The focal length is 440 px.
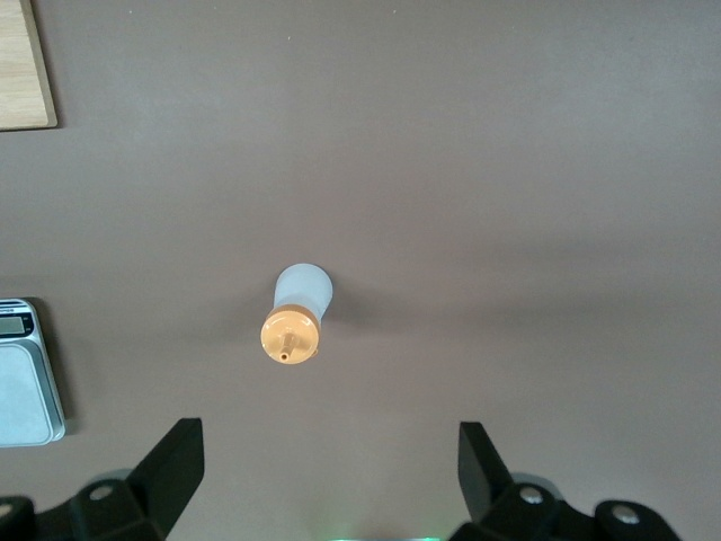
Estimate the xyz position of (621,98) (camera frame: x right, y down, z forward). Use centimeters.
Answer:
(29.4, -19.8, 49.1)

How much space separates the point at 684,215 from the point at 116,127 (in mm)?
686

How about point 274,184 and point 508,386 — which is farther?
point 508,386

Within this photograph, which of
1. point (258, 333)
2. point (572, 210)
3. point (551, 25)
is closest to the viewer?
point (551, 25)

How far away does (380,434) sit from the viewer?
1.985ft

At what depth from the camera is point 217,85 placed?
1.615 ft

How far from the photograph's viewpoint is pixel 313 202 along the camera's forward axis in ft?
1.721

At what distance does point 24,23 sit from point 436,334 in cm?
58.6

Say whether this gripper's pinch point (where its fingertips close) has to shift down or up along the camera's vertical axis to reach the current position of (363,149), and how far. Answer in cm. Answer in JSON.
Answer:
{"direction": "up", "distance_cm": 20.3}

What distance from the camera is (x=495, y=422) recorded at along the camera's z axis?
0.598 metres

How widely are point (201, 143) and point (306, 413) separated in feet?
1.223

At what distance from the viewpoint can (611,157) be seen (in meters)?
0.508

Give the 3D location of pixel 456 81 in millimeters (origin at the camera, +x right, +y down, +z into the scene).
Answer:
(105, -215, 489)

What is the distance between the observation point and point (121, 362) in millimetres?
581

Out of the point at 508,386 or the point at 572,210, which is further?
the point at 508,386

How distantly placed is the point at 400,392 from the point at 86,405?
435 mm

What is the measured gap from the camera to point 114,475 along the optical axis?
0.626 meters

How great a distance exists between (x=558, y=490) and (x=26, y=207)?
807 mm

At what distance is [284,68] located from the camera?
1.599ft

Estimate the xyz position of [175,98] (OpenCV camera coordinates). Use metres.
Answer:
(-0.216, -0.199, 0.497)

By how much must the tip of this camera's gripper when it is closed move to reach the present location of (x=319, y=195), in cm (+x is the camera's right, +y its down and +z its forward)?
(-4.2, -15.2, 35.9)

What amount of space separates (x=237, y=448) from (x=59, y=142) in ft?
1.485

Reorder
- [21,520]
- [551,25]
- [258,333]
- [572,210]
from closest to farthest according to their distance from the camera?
[21,520] → [551,25] → [572,210] → [258,333]

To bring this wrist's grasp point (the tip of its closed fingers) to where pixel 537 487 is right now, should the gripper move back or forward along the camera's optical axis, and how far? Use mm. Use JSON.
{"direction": "back", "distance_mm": 56}

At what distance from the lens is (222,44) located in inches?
18.97

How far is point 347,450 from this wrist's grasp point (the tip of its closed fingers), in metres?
0.487

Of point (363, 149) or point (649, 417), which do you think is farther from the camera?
point (649, 417)
